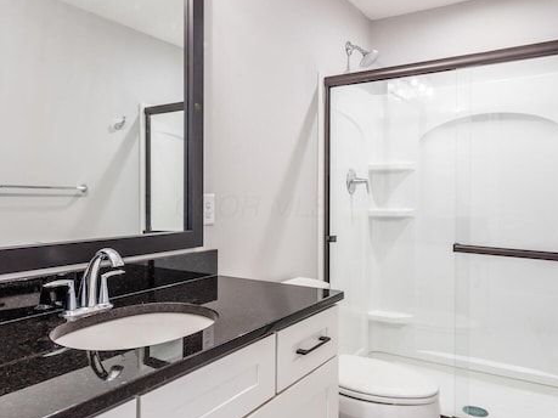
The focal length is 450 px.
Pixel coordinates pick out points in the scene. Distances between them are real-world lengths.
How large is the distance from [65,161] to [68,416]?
791 millimetres

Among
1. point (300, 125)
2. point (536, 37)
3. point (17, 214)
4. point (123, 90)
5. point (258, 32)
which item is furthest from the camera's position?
point (536, 37)

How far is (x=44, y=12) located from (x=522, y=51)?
193 cm

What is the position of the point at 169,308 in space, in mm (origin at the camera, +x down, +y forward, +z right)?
(274, 1244, -303)

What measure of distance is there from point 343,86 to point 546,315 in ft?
5.21

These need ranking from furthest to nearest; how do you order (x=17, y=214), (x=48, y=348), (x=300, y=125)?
(x=300, y=125) → (x=17, y=214) → (x=48, y=348)

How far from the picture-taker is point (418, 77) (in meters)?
2.39

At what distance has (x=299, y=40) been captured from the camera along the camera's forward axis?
2334mm

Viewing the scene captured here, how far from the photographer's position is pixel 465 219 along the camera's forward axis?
2425 millimetres

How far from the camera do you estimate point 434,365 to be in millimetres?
2448

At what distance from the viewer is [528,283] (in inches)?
97.9

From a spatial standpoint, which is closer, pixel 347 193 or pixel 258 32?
pixel 258 32

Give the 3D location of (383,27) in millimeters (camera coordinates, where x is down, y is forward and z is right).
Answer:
(-1287, 3257, 736)

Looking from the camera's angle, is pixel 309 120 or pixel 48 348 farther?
pixel 309 120

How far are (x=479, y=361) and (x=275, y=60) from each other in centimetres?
185

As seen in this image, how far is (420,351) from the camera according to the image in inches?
98.6

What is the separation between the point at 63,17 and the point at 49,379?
97 cm

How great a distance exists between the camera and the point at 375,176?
2634mm

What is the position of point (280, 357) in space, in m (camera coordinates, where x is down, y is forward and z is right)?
(0.37, 1.13, 0.00)

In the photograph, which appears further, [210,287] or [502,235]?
[502,235]

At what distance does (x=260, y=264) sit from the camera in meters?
2.04

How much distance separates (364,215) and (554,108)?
3.56ft

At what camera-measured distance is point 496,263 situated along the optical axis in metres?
2.49
